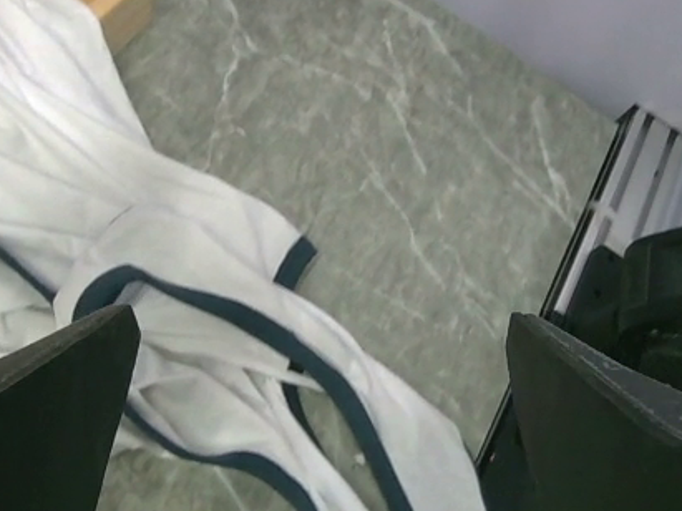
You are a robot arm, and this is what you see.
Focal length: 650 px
* **Euclidean distance the surface at column 113, row 360 to the surface at column 506, row 410:** 0.393m
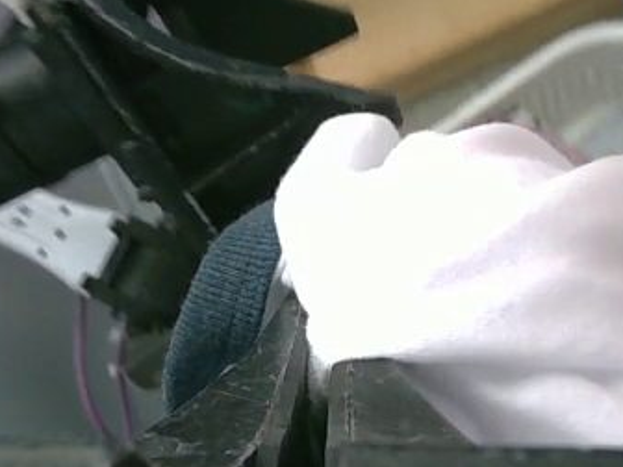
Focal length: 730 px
* **Euclidean distance the surface at column 203, row 214 to the surface at column 408, row 295:** 0.156m
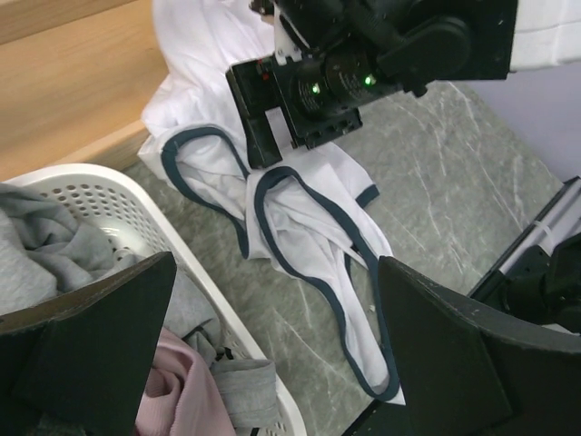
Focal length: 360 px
* **Euclidean distance the surface at column 145, row 78 to the surface at column 268, row 145:** 0.228m
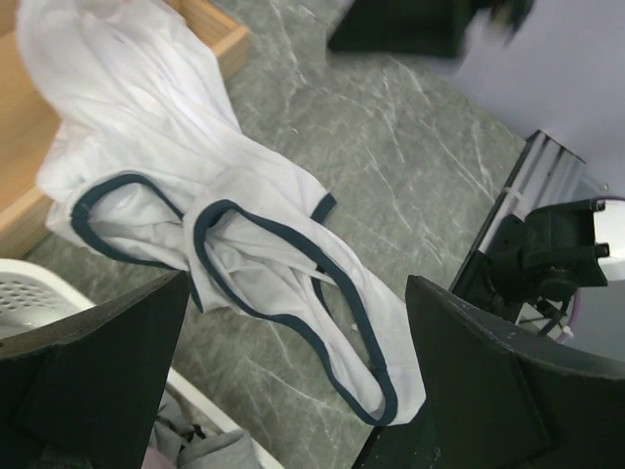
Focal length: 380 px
* **Euclidean distance the surface at column 469, row 231 to the surface at column 291, row 321:** 0.285m
